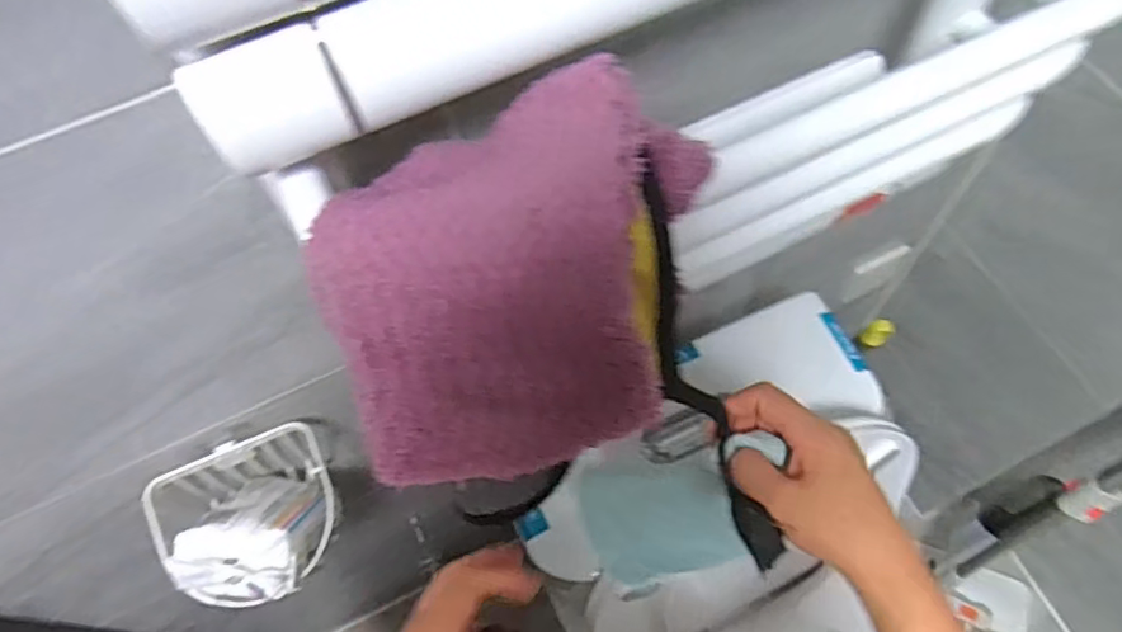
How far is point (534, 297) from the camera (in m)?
0.241
